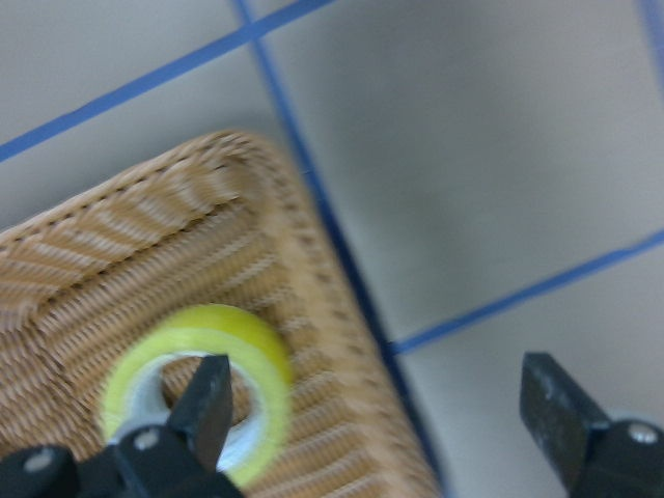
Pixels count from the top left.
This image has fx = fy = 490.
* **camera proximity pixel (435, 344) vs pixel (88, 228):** pixel (88, 228)
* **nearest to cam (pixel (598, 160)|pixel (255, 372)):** pixel (255, 372)
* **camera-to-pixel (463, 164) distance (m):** 0.33
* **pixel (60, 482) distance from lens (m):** 0.09
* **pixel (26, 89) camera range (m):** 0.32
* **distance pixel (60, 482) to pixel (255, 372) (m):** 0.20
